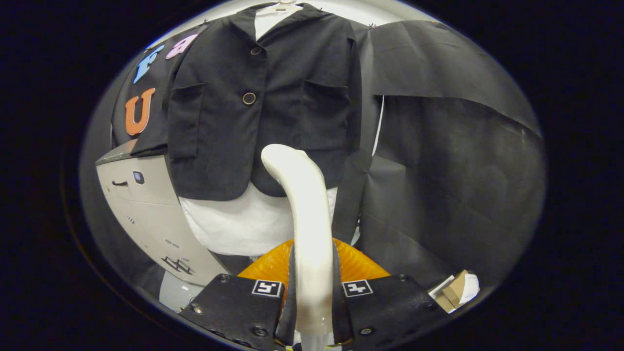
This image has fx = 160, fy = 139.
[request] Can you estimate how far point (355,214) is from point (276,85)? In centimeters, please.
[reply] ~98.1 centimeters
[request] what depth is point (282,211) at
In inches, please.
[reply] The camera is 12.1 inches from point (282,211).
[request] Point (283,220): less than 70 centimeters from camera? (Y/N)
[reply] Y.
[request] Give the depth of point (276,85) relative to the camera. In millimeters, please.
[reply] 225 millimeters, roughly.
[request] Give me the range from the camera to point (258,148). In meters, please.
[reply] It's roughly 0.256 meters from the lens.
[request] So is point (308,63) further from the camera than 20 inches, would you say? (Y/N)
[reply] N.
